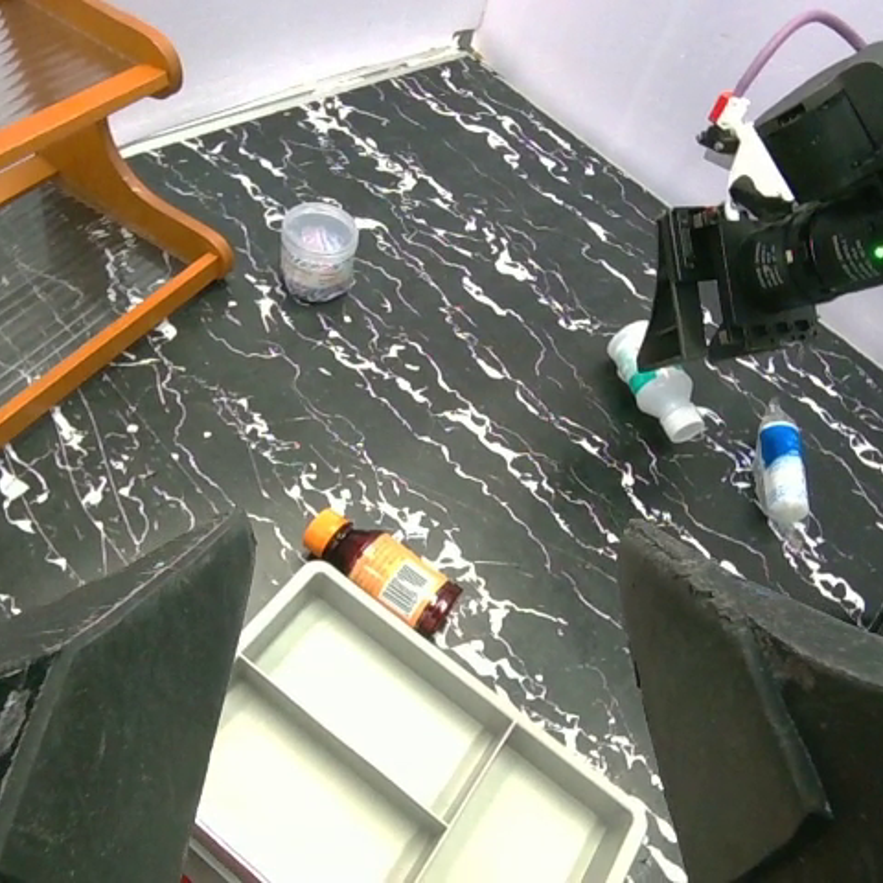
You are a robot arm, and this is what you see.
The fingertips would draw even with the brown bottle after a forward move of 136 millimeters.
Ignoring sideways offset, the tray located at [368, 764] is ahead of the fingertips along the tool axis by 33 millimeters.
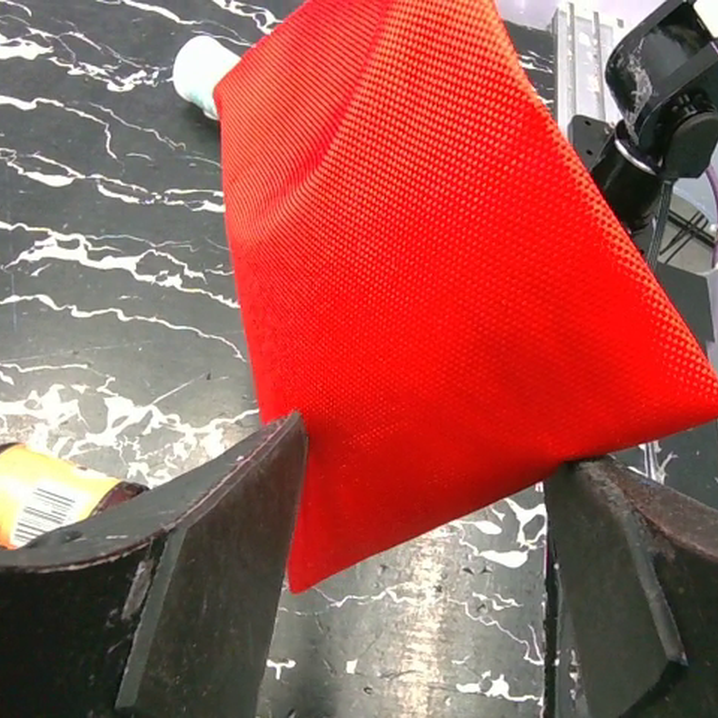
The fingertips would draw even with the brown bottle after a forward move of 29 millimeters.
